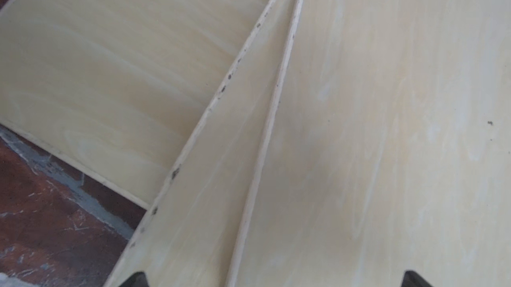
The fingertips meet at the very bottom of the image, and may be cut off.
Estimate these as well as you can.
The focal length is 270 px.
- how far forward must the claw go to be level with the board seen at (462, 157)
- Roughly 73 millimeters.
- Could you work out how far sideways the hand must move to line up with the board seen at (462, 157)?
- Looks like 112 millimeters right.
